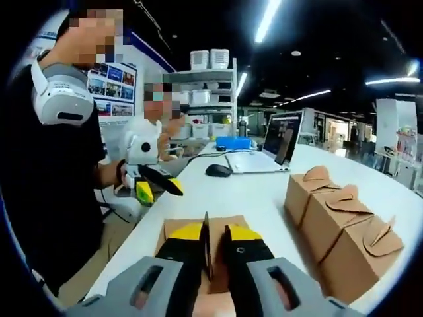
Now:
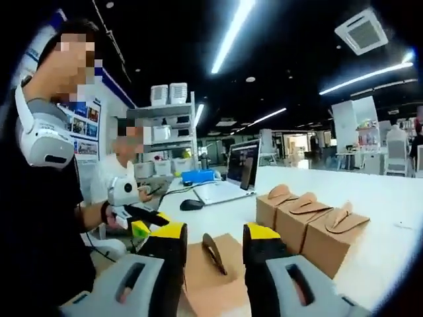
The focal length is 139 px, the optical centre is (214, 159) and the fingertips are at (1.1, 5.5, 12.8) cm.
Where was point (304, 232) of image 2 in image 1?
[336, 238]
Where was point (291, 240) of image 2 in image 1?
[319, 241]
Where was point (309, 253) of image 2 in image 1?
[332, 266]
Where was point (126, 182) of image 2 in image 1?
[144, 141]
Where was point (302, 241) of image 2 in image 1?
[329, 248]
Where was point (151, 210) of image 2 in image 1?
[165, 173]
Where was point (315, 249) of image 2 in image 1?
[339, 266]
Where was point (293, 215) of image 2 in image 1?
[329, 210]
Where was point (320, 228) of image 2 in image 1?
[356, 240]
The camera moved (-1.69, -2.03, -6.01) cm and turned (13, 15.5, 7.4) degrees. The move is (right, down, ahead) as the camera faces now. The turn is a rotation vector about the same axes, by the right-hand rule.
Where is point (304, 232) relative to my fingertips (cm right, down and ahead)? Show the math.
In image 1: (336, 238)
Lens distortion: too large to triangulate
Estimated depth ≈ 17.9 cm
Right of the camera ≈ 15.5 cm
Down from the camera ≈ 12.7 cm
From the fingertips = (right, down, depth) − fingertips = (15.5, 12.7, 17.9) − (1.1, 5.5, 12.8) = (14.4, 7.2, 5.1) cm
Between the fingers? no
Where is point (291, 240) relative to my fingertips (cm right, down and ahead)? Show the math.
In image 1: (319, 241)
Lens distortion: too large to triangulate
Estimated depth ≈ 21.2 cm
Right of the camera ≈ 15.2 cm
Down from the camera ≈ 16.0 cm
From the fingertips = (right, down, depth) − fingertips = (15.2, 16.0, 21.2) − (1.1, 5.5, 12.8) = (14.1, 10.5, 8.4) cm
Between the fingers? no
